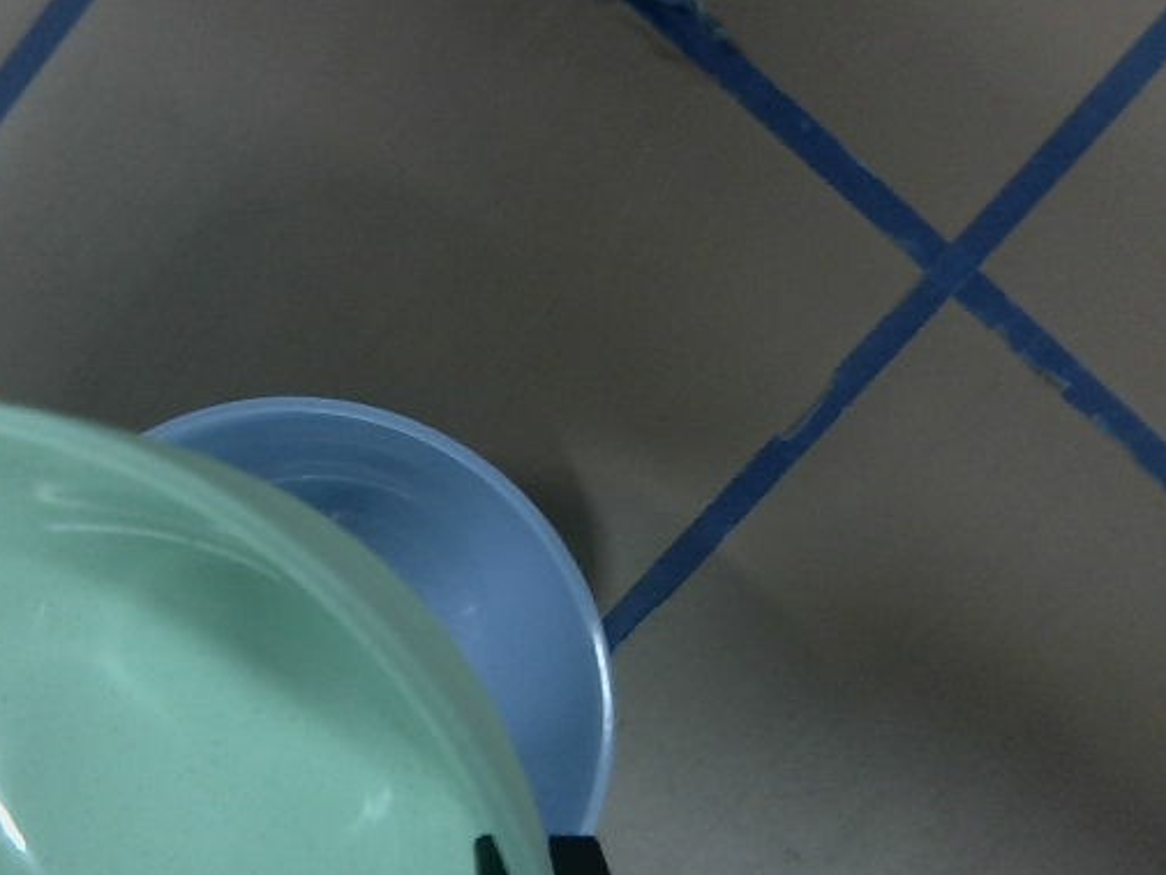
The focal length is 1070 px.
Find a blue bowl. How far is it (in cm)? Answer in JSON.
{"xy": [509, 633], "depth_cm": 28.8}
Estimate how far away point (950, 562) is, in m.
0.307
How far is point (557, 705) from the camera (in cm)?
27.0
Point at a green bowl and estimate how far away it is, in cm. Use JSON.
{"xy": [61, 749], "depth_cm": 18.8}
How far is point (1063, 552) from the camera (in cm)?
30.4
